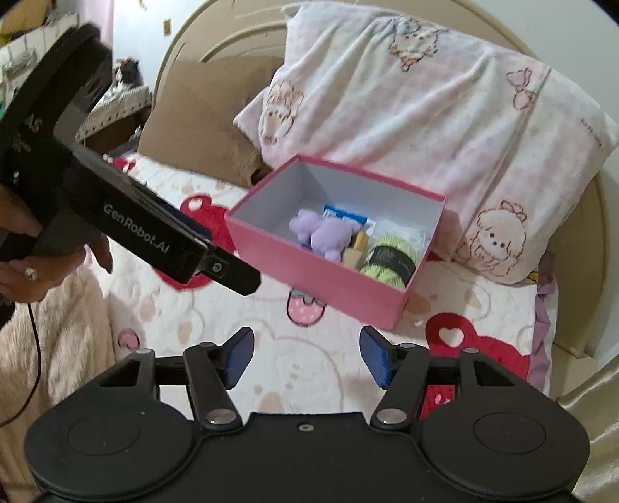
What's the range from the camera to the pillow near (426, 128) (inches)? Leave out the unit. 15.8
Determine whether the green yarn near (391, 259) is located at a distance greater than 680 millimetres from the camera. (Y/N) N.
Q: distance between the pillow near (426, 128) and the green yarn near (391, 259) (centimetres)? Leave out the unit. 23.2
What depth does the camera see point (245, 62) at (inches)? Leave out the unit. 23.6
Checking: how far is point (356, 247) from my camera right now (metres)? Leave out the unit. 0.467
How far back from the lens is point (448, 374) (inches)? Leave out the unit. 3.2
